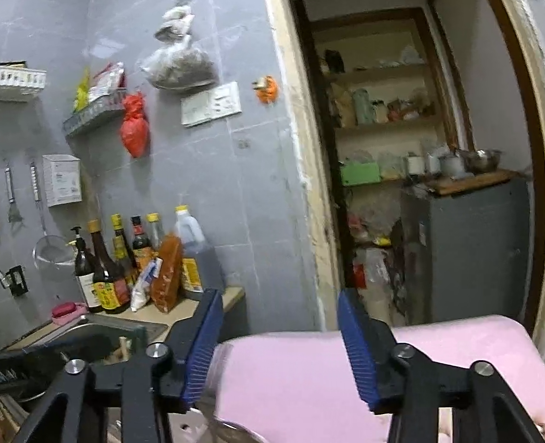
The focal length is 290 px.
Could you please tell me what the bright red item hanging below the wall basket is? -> A red plastic bag
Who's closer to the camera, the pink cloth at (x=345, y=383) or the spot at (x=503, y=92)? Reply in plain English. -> the pink cloth at (x=345, y=383)
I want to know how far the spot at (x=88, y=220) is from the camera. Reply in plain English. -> Its depth is about 862mm.
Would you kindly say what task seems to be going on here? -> A two-fingered gripper is being held open over a pink surface in a kitchen, but it isn't clear what it is about to do.
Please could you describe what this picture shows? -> Two dark gripper fingers reach into a grey-tiled kitchen with a pink surface, bottles beside a sink, baskets and bags on the wall, and a doorway leading to shelves and a dark cabinet topped with pots.
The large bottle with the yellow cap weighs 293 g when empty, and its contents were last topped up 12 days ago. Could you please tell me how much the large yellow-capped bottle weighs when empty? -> 293 g
